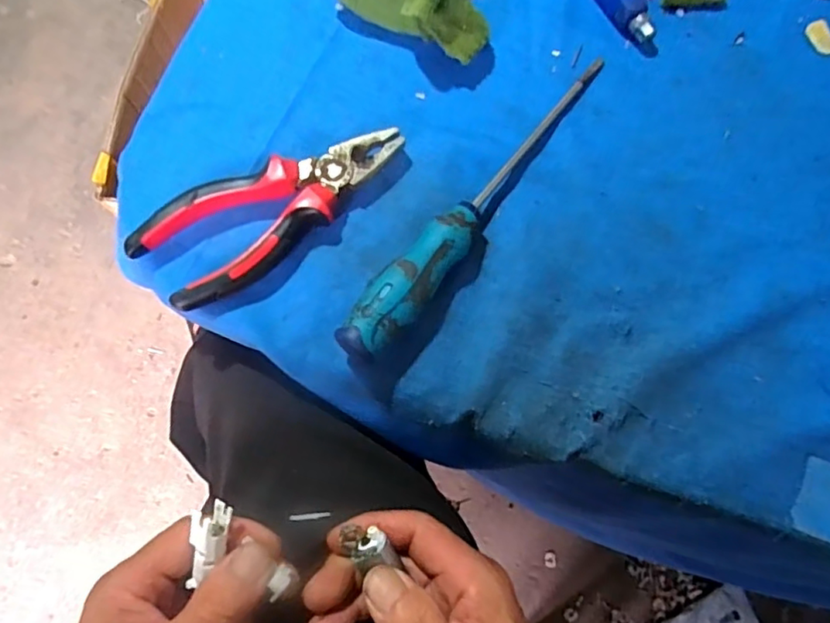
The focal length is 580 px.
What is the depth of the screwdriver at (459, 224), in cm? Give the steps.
Edge pixels: (334, 335), (601, 68)
Physical span across the line of sight ≈ 21.7 cm
Apparent span = √((601 - 334)² + (335 - 68)²) = 378 px
Depth = focal length · physical span / apparent span = 580 · 21.7 / 378 = 33.3 cm
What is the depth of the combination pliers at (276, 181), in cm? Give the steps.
Edge pixels: (134, 258), (365, 134)
Physical span across the line of sight ≈ 15.0 cm
Apparent span = √((365 - 134)² + (258 - 134)²) = 262 px
Depth = focal length · physical span / apparent span = 580 · 15.0 / 262 = 33.2 cm
